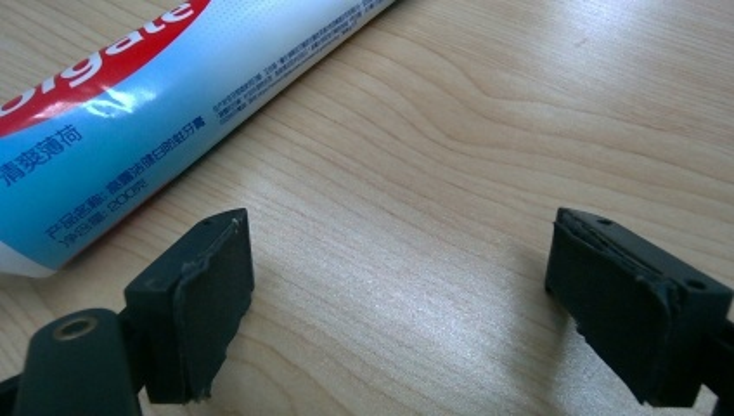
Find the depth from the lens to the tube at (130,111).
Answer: Around 3.7 inches
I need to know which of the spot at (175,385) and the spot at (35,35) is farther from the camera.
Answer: The spot at (35,35)
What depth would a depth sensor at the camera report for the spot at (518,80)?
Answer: Around 5.5 inches
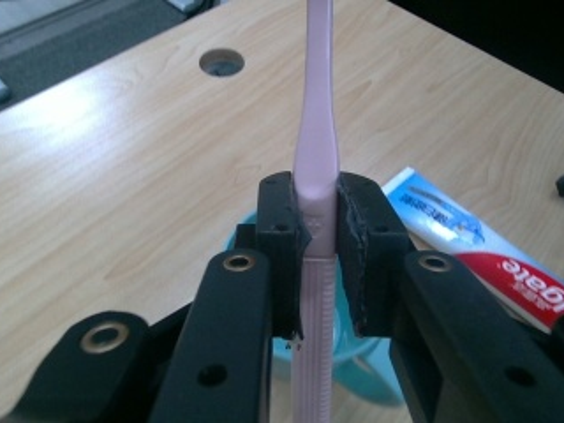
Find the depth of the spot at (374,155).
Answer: Around 14.2 inches
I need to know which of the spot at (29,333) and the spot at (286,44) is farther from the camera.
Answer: The spot at (286,44)
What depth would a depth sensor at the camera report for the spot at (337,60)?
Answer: Around 16.9 inches
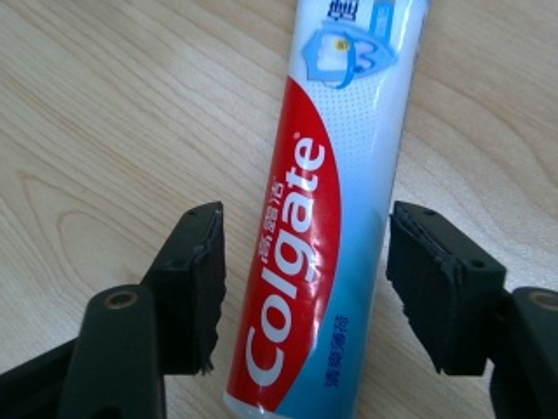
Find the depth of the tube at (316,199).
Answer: Around 4.4 inches
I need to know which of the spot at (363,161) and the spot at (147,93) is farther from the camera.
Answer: The spot at (147,93)
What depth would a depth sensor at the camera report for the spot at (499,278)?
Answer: Around 2.7 inches
